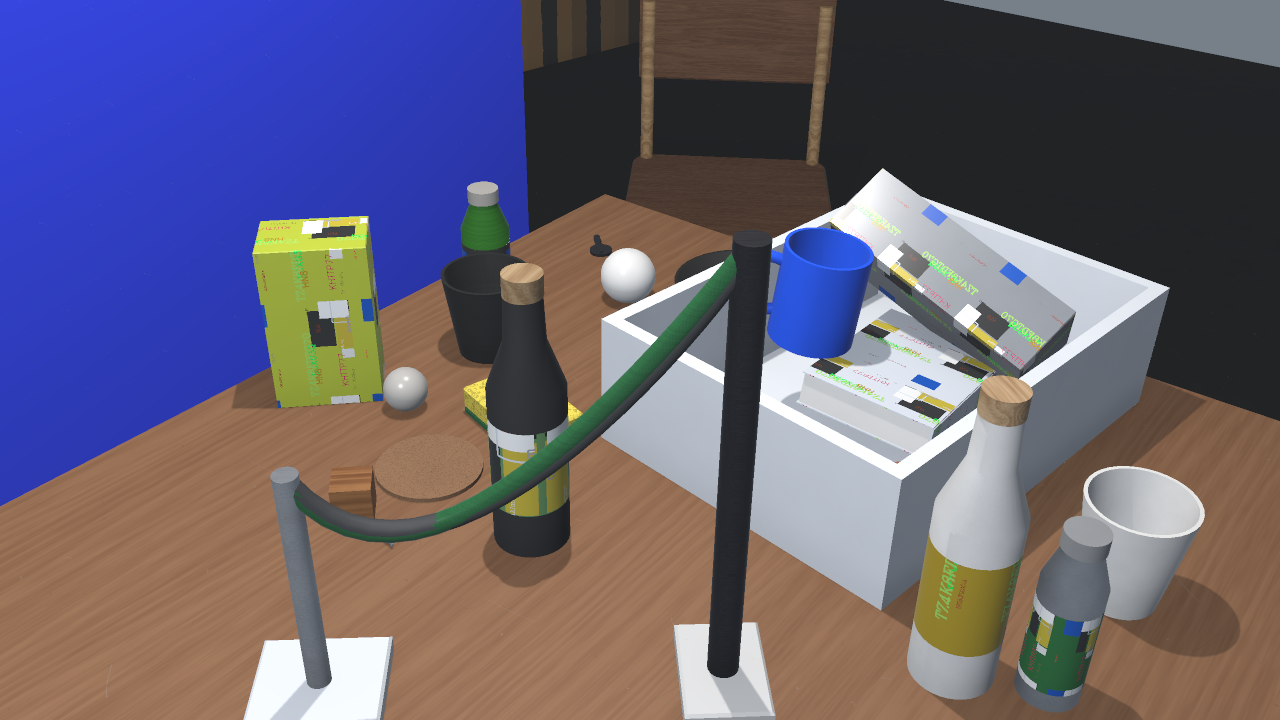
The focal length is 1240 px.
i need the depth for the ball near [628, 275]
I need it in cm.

126.0 cm

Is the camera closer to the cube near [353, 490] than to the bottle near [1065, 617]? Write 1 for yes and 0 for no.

0

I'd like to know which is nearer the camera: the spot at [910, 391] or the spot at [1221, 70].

the spot at [910, 391]

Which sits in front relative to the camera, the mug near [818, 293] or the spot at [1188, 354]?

the mug near [818, 293]

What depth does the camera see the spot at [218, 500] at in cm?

101.0 cm

